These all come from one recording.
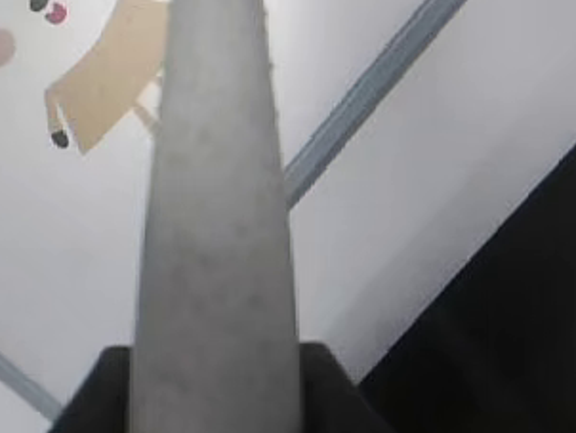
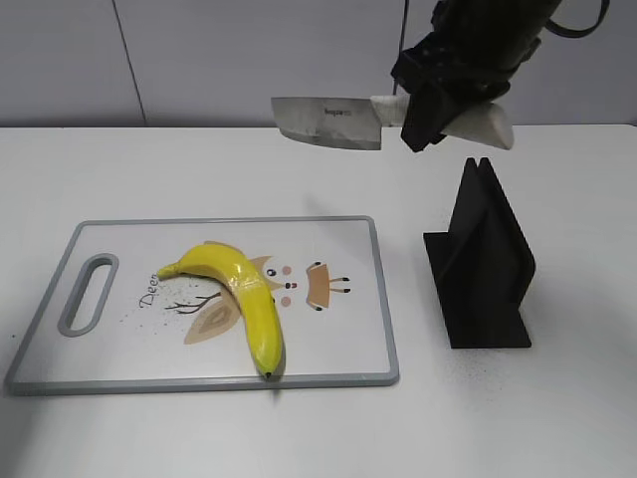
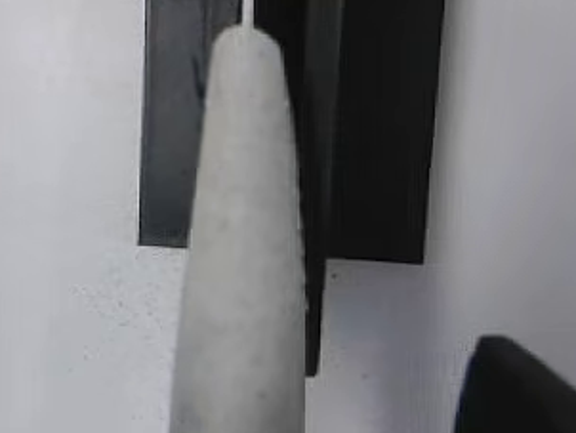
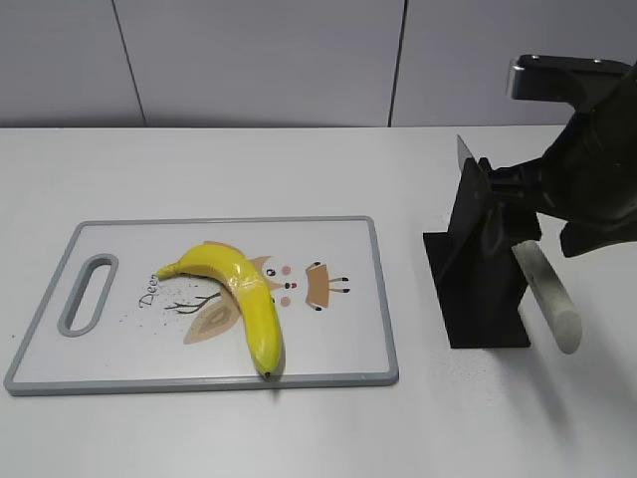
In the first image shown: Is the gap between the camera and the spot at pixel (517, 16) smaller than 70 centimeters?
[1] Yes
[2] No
1
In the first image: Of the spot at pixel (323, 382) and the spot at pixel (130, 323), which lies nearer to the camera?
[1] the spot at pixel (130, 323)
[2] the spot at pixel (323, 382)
2
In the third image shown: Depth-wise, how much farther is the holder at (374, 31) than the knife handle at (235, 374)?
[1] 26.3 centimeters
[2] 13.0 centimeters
2
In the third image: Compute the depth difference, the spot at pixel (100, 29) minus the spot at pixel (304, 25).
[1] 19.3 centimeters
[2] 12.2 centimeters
2
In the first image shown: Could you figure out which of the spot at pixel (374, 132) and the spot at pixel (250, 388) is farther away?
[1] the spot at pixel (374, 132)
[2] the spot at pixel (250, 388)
1
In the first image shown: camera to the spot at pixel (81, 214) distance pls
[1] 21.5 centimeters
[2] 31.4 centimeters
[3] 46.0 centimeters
2
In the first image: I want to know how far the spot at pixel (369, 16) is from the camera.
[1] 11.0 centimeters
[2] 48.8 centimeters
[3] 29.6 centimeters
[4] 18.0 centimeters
3
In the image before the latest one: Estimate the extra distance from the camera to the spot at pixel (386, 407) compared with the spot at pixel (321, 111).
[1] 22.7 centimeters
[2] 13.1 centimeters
2
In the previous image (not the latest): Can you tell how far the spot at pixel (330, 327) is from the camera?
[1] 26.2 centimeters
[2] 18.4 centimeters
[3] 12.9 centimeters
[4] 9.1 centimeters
1
